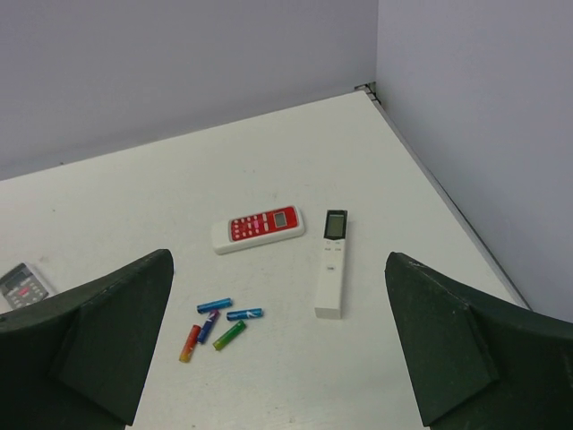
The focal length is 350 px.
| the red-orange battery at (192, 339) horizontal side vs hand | left |
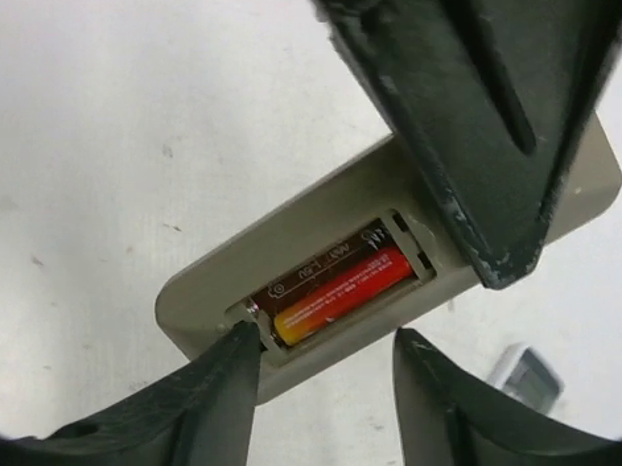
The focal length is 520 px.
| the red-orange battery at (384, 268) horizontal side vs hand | right |
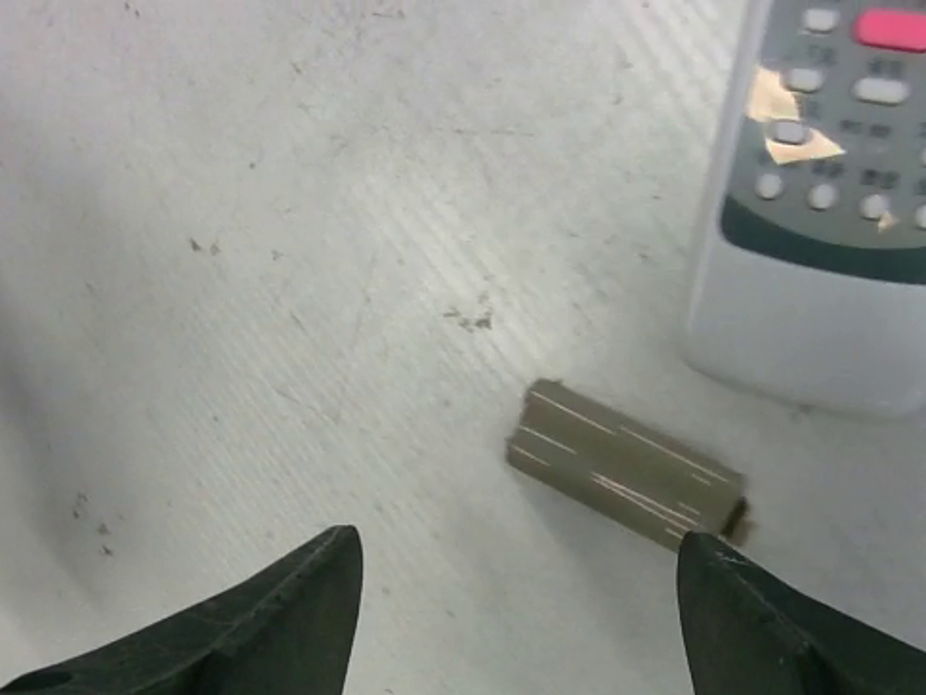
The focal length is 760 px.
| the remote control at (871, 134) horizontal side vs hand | right |
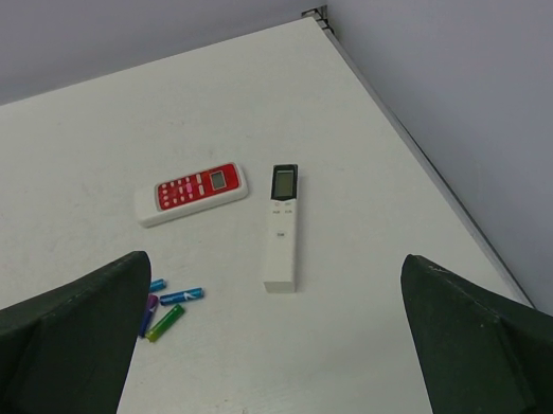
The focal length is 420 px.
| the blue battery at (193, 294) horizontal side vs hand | left |
